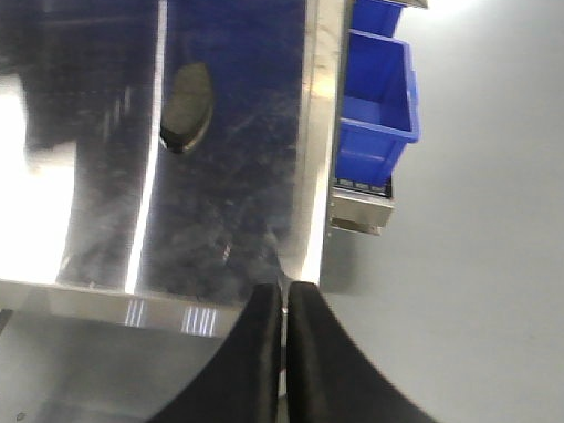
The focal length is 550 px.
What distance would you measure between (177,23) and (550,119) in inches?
57.39

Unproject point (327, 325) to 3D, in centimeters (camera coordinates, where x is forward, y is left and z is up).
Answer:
(10.2, -0.8, -2.1)

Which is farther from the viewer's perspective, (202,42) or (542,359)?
(542,359)

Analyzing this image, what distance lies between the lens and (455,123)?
1662mm

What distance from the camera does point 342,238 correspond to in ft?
4.510

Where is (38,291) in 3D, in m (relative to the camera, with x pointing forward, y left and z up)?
(0.358, 0.157, -0.052)

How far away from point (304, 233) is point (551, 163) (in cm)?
139.2

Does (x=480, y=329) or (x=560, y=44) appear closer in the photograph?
(x=480, y=329)

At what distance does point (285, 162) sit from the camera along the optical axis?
1.418 feet

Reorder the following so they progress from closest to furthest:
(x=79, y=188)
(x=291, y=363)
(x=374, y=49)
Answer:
(x=291, y=363) → (x=79, y=188) → (x=374, y=49)

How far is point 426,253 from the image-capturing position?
1346 mm

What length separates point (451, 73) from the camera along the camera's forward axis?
1.825 metres

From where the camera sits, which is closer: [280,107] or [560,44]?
[280,107]

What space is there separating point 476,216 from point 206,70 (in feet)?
3.622

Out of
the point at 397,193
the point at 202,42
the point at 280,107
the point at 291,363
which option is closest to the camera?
the point at 291,363

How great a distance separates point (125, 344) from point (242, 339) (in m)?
1.151

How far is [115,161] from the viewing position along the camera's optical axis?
42.9 centimetres

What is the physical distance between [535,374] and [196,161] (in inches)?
39.66

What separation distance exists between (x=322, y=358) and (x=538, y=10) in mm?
2383

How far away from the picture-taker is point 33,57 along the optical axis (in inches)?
20.44

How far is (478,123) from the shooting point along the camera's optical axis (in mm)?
1663

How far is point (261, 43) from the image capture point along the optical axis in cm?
54.3

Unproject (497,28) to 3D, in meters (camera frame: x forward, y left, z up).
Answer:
(2.014, -0.799, 0.682)
